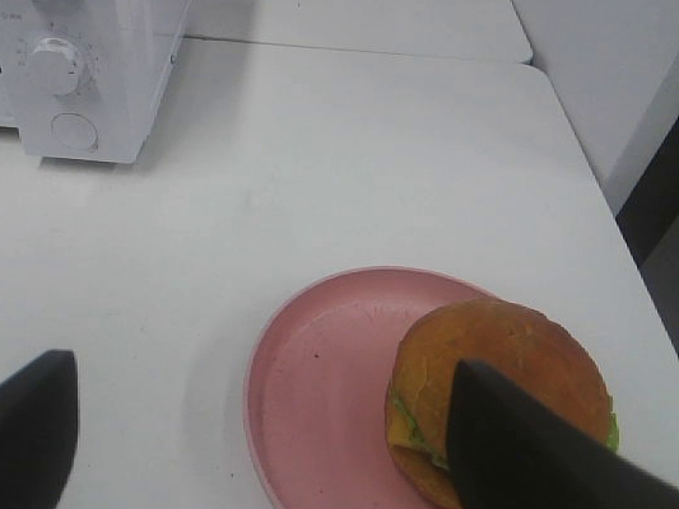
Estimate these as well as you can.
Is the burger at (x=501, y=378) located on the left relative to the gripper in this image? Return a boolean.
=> false
